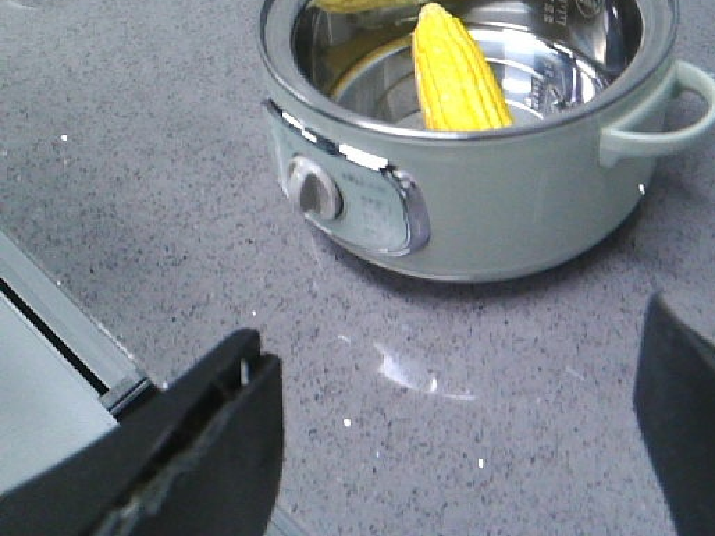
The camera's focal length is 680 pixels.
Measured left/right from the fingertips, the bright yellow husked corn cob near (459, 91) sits 0.6 cm right.
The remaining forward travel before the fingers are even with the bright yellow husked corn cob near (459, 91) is 30.4 cm.
